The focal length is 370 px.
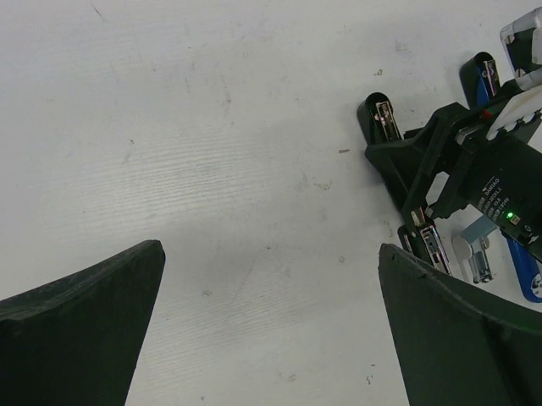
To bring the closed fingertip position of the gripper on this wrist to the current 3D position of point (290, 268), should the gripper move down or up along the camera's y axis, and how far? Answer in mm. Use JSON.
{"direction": "down", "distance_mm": 46}

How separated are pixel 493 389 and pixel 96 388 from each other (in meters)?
0.10

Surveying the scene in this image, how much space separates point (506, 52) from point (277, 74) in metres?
0.20

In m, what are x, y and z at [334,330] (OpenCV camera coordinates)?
(0.064, 0.129, 0.368)

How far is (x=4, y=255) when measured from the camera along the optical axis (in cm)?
31.1

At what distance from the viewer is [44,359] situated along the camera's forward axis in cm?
7.7

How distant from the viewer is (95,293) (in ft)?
0.32

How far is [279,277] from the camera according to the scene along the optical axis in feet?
1.17

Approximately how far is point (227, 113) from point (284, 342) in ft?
0.75

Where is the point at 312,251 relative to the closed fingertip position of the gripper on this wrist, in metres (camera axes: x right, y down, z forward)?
(0.042, 0.030, 0.215)

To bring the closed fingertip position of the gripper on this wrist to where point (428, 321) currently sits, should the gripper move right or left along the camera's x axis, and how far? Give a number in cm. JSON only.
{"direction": "right", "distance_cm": 4.2}

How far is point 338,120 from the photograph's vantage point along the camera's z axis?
0.37 metres

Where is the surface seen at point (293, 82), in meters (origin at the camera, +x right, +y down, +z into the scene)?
(0.023, -0.119, 0.363)

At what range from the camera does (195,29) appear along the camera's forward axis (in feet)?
1.13

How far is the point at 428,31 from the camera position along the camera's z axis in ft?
1.29

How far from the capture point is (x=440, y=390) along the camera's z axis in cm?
8.8

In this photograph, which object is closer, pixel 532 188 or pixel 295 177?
pixel 532 188

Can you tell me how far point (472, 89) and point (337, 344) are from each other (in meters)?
0.31

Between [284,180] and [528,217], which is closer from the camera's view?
[528,217]

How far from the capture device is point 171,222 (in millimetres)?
338

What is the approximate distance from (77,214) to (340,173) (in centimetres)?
24.7

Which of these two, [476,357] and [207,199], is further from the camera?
[207,199]

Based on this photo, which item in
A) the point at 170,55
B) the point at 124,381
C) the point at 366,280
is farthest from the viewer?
the point at 366,280

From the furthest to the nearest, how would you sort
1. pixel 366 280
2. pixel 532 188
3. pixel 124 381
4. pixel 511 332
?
pixel 366 280, pixel 532 188, pixel 124 381, pixel 511 332

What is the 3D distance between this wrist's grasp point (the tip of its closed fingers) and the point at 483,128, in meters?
0.18

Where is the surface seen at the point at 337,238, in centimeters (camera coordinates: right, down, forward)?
(6.8, 3.7, 37.0)

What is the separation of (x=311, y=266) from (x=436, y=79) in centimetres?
24.6
